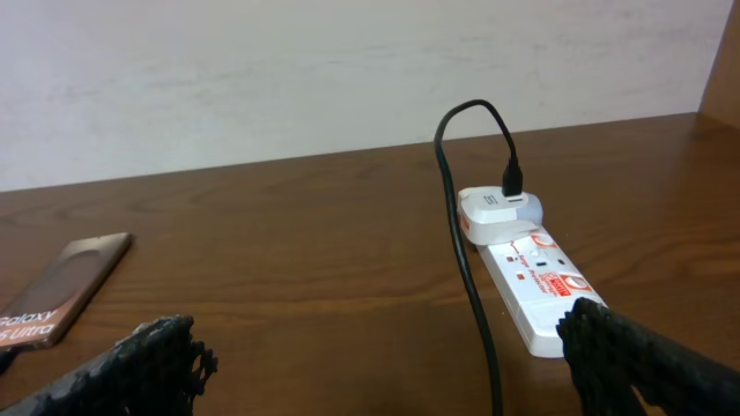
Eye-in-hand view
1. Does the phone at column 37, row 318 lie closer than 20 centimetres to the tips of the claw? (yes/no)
no
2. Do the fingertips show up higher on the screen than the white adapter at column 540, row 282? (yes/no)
no
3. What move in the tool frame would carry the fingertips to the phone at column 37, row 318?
left by 30.4 centimetres, then down by 16.4 centimetres, then forward by 19.4 centimetres
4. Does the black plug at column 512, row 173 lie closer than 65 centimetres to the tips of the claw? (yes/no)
yes
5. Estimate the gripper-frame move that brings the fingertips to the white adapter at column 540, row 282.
right by 13.5 centimetres, then down by 10.5 centimetres, then forward by 17.1 centimetres
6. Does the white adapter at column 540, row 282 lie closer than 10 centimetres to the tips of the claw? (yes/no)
no
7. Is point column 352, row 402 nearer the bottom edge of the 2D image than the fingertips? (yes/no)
yes
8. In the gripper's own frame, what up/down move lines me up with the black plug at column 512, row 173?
down by 4.0 centimetres
